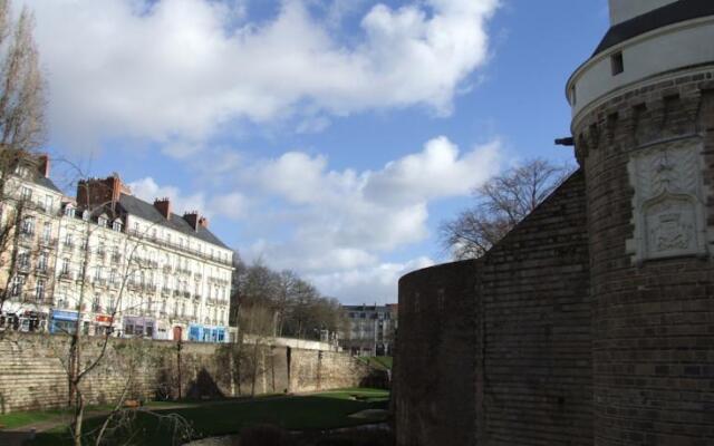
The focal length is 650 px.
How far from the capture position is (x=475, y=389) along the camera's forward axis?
1315cm

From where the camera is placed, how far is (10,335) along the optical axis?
75.4 ft

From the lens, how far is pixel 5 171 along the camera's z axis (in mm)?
12594

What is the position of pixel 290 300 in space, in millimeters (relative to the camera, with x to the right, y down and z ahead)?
(-7559, 8830, 74312)

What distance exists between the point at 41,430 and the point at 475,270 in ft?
53.1

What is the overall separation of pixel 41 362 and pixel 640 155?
2611 cm

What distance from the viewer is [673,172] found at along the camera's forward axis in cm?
841

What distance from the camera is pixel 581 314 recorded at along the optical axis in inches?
440

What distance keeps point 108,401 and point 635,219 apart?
27641 mm

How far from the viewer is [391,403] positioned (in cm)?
2855

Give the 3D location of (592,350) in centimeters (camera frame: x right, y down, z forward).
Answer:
(364, 197, 1007)

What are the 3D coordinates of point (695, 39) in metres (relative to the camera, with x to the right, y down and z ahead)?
(4.34, -2.35, 8.37)

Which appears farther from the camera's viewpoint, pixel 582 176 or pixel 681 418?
pixel 582 176

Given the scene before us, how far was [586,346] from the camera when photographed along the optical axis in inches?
433

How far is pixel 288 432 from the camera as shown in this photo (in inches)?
922

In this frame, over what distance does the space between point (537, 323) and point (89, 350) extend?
2332 cm

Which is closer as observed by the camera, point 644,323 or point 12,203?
point 644,323

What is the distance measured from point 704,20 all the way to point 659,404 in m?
4.88

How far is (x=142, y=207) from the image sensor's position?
164 ft

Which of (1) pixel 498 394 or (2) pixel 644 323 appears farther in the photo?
(1) pixel 498 394

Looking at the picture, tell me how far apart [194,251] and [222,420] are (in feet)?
98.4
